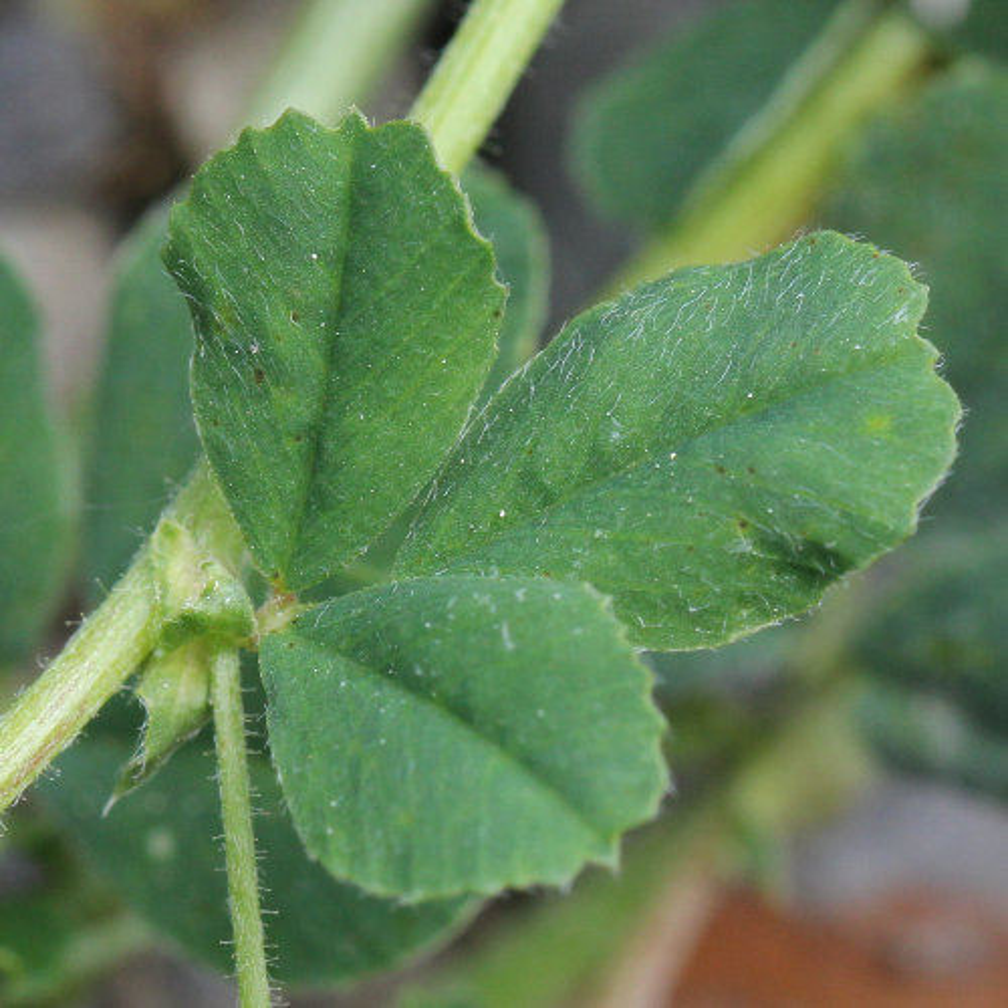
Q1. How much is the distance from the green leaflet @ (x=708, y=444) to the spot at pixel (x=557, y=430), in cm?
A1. 0.4 centimeters

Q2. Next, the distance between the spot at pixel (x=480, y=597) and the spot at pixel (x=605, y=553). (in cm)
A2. 0.4 centimeters

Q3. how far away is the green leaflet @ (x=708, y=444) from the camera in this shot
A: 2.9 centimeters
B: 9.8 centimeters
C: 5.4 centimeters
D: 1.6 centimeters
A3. C: 5.4 centimeters

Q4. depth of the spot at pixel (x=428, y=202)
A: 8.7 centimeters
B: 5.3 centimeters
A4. B: 5.3 centimeters

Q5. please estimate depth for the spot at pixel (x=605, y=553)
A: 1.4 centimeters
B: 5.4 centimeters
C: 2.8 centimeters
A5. B: 5.4 centimeters

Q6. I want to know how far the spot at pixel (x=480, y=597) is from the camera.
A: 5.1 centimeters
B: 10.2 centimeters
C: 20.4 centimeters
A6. A: 5.1 centimeters

